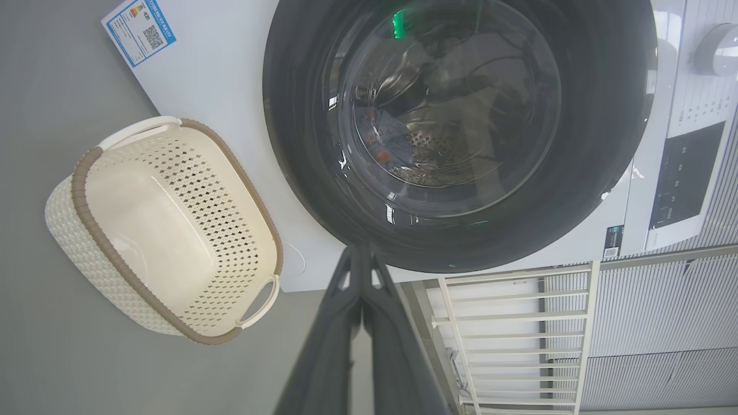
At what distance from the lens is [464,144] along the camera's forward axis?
0.42 metres

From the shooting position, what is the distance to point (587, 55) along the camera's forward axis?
290mm

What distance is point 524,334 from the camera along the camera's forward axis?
60.86 inches

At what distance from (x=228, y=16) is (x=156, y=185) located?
285mm

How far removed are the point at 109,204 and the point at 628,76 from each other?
25.84 inches

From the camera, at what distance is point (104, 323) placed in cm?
33.6

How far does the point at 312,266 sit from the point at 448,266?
276 millimetres

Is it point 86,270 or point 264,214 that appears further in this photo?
point 264,214

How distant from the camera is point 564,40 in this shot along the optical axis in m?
0.29

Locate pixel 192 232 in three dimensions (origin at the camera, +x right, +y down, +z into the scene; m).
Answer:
(-0.313, 0.056, 0.488)

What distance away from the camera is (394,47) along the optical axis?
368 mm

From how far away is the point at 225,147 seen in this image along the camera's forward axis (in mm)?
423

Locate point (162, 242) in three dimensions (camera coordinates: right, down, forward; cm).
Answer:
(-32.9, 6.6, 43.6)

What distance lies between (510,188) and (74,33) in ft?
2.17

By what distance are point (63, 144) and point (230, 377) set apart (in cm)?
44.6

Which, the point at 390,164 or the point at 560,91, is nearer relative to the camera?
the point at 560,91

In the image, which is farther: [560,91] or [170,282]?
[170,282]

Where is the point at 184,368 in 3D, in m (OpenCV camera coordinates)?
(-0.286, 0.260, 0.419)

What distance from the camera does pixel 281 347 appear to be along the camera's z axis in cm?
62.8

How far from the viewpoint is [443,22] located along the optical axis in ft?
1.11

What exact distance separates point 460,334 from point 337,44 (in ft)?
5.71

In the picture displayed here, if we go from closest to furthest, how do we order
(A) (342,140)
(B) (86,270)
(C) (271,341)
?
(B) (86,270) → (A) (342,140) → (C) (271,341)

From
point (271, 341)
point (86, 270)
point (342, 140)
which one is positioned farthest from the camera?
point (271, 341)
